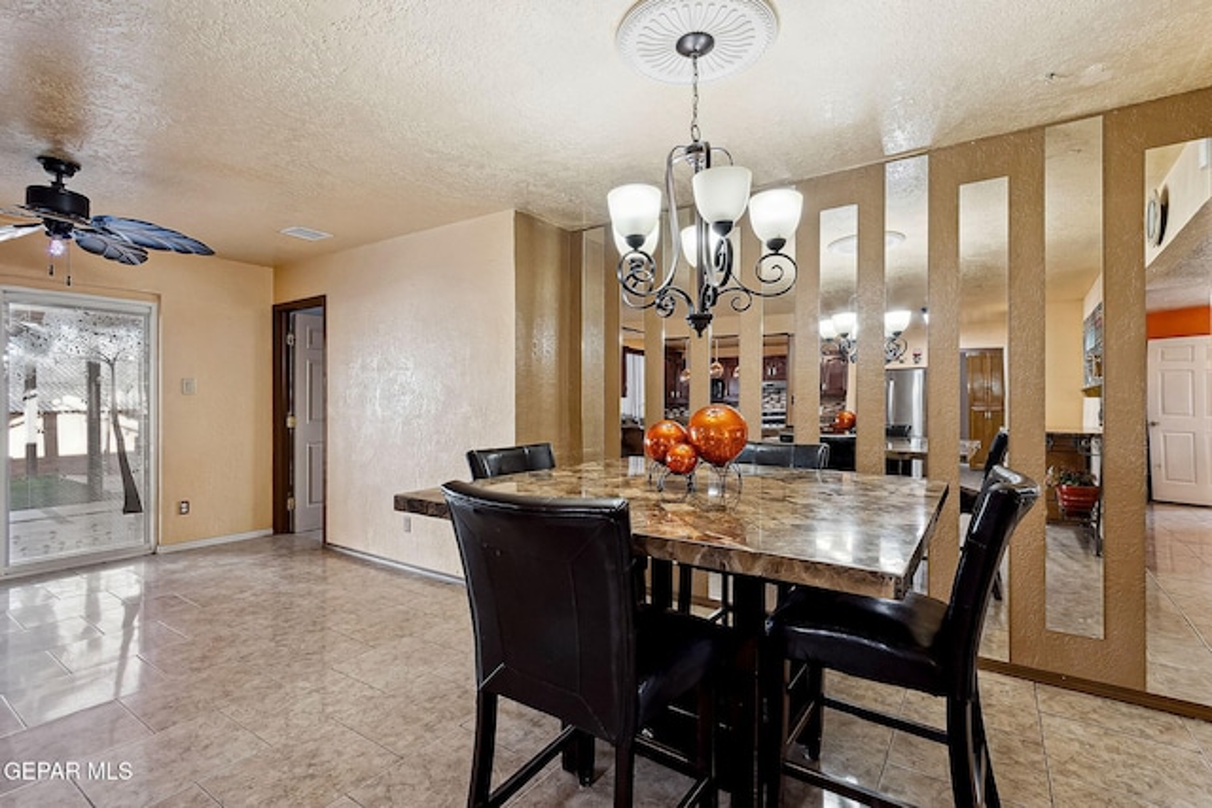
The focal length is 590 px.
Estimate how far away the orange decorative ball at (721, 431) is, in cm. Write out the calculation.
Opposite edges: (717, 403), (717, 467)
Real size ≈ 19.8 cm
Apparent size = 467 - 403 = 64 px
Depth = focal length × real size / apparent size = 590 × 19.8 / 64 = 182.5 cm
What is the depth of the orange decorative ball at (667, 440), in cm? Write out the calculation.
Opposite edges: (646, 457), (680, 423)
Real size ≈ 15.6 cm
Apparent size = √((680 - 646)² + (457 - 423)²) = 48 px
Depth = focal length × real size / apparent size = 590 × 15.6 / 48 = 191.8 cm
